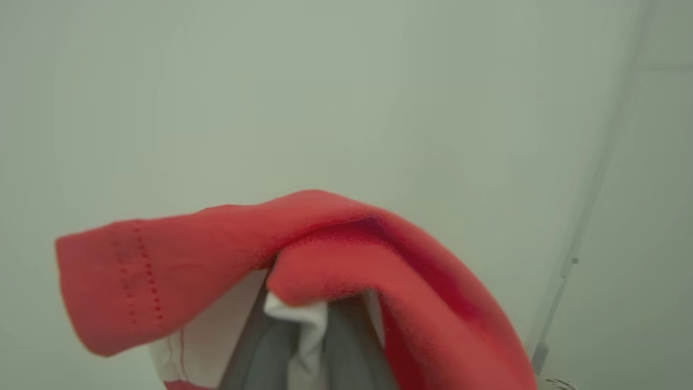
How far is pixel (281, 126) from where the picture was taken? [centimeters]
The depth is 47.1 cm.
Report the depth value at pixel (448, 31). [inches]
That's 22.8 in.
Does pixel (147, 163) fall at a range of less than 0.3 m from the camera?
No
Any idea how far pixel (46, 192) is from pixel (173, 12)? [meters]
Somewhere around 0.235 m.
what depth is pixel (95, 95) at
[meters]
Roughly 0.352 m from the viewpoint.
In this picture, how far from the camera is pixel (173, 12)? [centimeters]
36.9 cm from the camera.
